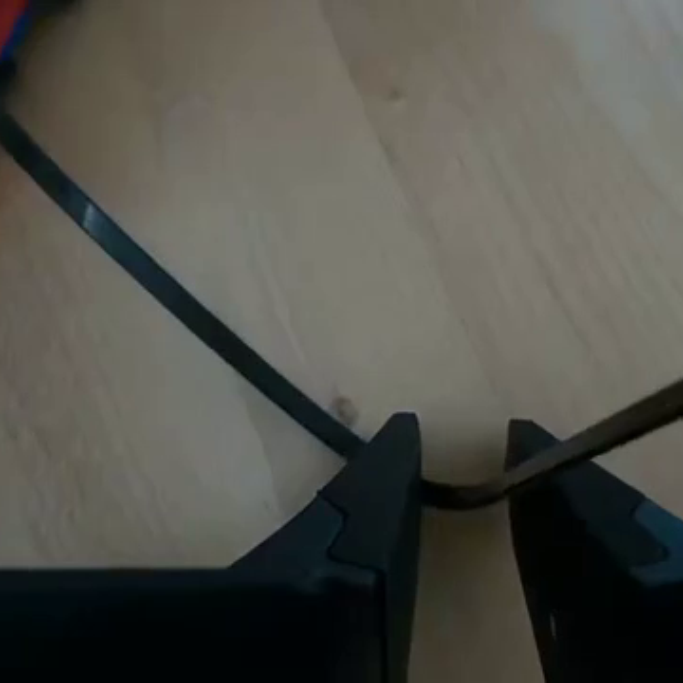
1. Is the black ziptie at (x=147, y=266) within a radius of 100 millimeters around the gripper fingertips? Answer yes or no.
yes
